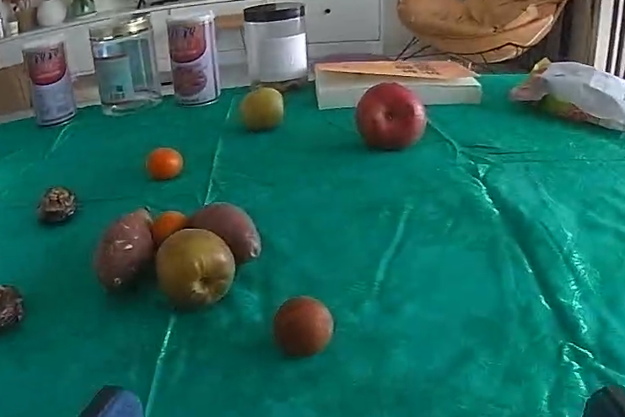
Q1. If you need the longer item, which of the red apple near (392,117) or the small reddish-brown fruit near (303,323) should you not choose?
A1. the small reddish-brown fruit

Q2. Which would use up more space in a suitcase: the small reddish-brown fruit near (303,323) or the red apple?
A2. the red apple

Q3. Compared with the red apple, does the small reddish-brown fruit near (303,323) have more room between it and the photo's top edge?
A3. yes

